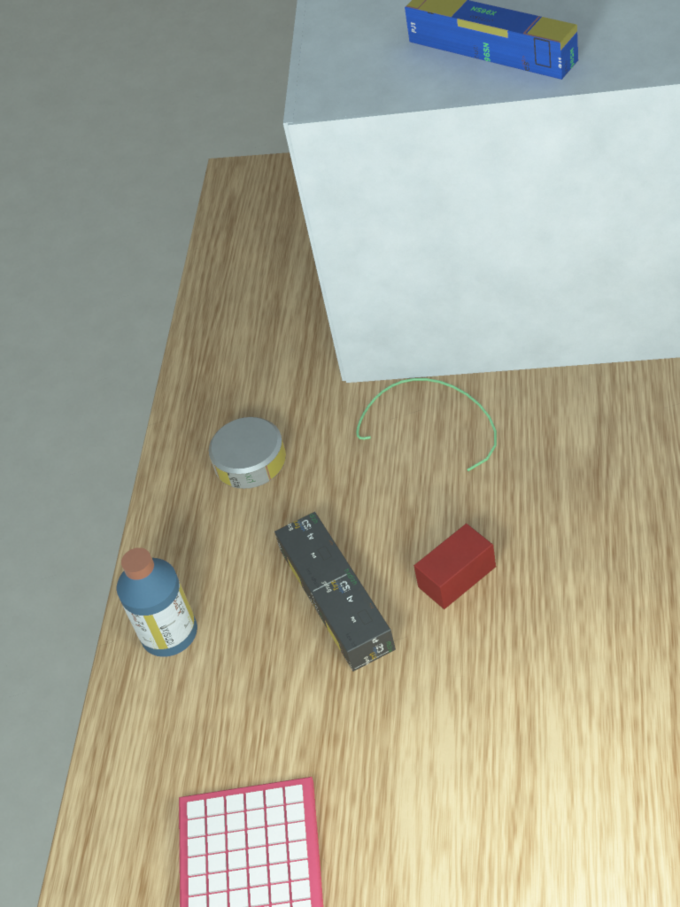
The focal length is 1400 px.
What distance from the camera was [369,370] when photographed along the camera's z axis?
1.665m

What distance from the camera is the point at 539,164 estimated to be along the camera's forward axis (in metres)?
1.422

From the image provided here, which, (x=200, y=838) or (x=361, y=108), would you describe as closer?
(x=200, y=838)

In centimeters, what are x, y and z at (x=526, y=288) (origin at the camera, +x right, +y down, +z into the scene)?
(20.6, -18.3, 155.3)

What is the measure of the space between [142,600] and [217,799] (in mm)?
210

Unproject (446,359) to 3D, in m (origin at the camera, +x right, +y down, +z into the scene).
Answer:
(0.125, -0.110, 1.645)

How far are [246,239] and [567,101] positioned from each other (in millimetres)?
628

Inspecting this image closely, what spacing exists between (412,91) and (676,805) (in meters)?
0.731

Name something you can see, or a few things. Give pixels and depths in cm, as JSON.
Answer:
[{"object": "can", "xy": [247, 453], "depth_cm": 158.8}]

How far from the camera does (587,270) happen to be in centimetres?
152.9

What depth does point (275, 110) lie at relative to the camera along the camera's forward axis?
3402mm

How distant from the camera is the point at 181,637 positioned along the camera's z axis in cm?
145.7

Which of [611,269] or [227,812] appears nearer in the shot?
[227,812]

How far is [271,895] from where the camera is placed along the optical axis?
1264 millimetres

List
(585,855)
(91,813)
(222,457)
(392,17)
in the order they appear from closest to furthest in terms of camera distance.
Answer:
(585,855) < (91,813) < (392,17) < (222,457)

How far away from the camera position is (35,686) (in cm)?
242.7

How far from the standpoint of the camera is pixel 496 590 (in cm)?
145.7

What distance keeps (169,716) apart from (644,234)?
70.5cm
